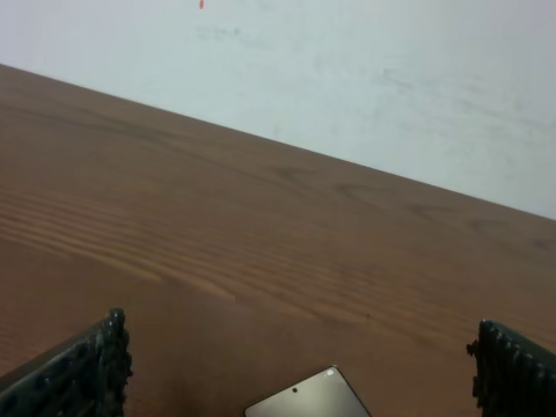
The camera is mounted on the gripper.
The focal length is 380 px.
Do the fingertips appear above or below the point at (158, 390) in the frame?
above
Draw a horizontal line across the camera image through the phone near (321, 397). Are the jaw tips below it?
no
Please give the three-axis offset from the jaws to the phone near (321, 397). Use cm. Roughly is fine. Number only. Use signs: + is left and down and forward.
[-1, 15, 10]
